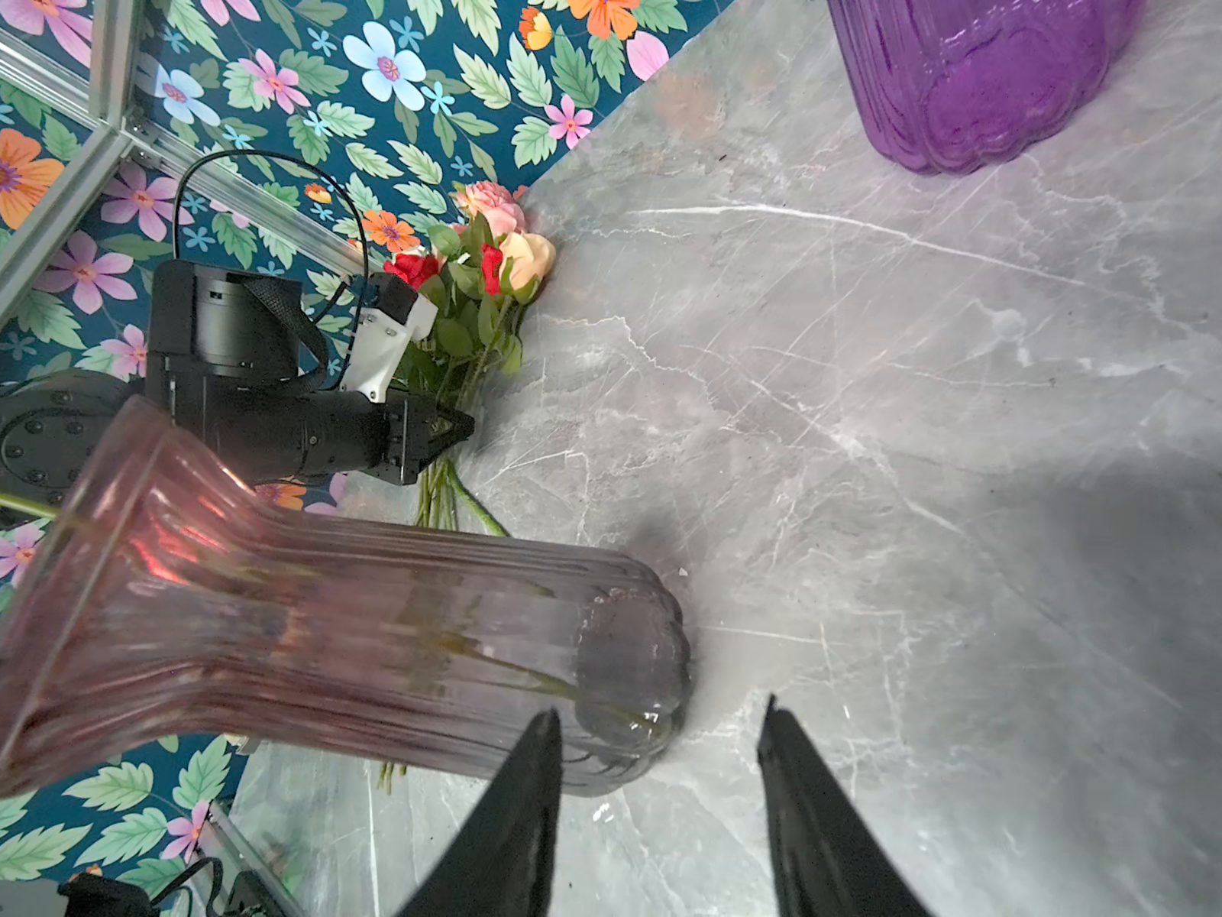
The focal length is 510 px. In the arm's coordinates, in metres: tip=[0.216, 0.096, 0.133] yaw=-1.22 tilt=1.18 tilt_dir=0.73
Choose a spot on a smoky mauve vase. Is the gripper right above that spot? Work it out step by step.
Smoky mauve vase: at (203, 609)
Going straight down, the gripper lands at: (901, 769)
Offset right in the image ≈ -0.096 m
Offset up in the image ≈ 0.028 m
Image right, in the arm's axes = (cos(yaw), sin(yaw)) = (cos(-1.22), sin(-1.22)) = (0.344, -0.939)
Image up, in the arm's axes = (-sin(yaw), cos(yaw)) = (0.939, 0.344)
Move = offset right × image right + offset up × image up = -0.096 × (0.344, -0.939) + 0.028 × (0.939, 0.344) = (-0.007, 0.100) m
New position = tip + move = (0.216, 0.096) + (-0.007, 0.100) = (0.209, 0.196) m
Length of the move = √((-0.007)² + 0.100²) = 0.100 m
Lined up (within 0.02 m)? 0.100 ≥ 0.02, so no
